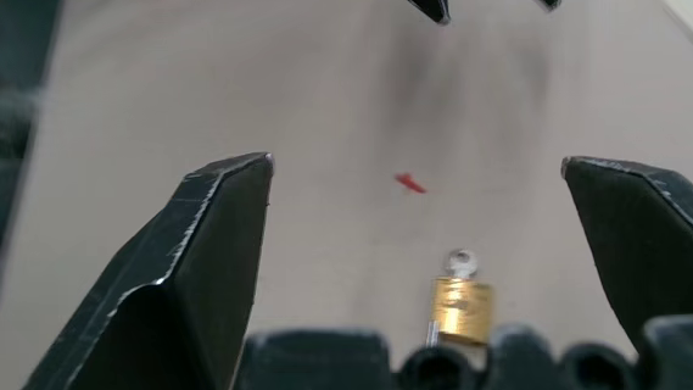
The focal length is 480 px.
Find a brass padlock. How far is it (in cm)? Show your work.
Pixel: (460, 315)
Edges: (458, 341), (465, 250)
Span in the image = √((465 − 458)² + (341 − 250)²) = 91 px
True span ≈ 3.6 cm
Distance = focal length × true span ÷ span in the image = 480 × 3.6 ÷ 91 = 19.0 cm
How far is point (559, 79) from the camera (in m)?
0.27
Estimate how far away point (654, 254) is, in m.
0.07
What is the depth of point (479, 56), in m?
0.27
